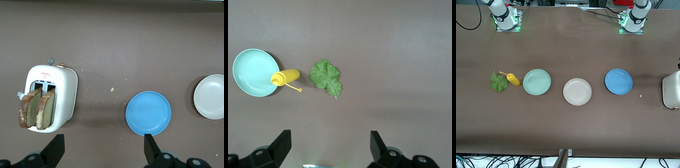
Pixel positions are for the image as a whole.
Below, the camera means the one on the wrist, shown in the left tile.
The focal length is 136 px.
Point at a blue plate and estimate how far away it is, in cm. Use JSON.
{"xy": [148, 113], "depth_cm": 60.0}
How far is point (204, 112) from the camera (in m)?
0.598
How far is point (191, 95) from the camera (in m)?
0.606
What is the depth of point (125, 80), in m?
0.595
